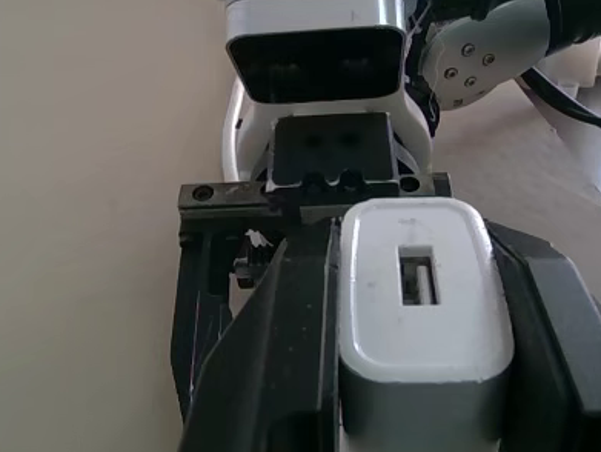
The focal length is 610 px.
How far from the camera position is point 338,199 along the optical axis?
0.556ft

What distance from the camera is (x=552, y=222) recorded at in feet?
0.807

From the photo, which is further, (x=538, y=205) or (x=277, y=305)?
(x=538, y=205)

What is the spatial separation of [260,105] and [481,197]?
0.438 ft

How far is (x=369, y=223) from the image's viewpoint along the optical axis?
9.3 centimetres

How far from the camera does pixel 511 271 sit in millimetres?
80

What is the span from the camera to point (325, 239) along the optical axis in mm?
92

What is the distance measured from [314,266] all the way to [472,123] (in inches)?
9.94

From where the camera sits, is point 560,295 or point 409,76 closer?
point 560,295

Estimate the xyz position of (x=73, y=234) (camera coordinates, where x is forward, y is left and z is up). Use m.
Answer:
(0.274, 0.099, -0.003)

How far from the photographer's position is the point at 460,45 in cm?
24.3

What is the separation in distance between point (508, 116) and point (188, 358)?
0.749 ft

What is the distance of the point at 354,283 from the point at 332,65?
79 millimetres

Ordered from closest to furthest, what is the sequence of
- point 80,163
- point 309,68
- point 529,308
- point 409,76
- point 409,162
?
point 529,308 < point 309,68 < point 409,162 < point 409,76 < point 80,163

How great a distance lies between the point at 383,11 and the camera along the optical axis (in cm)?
13.1

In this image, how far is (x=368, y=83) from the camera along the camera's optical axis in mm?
157

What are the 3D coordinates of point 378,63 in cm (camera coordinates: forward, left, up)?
(14.6, -1.9, 4.0)

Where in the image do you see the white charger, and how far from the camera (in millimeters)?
(420,317), 77 millimeters
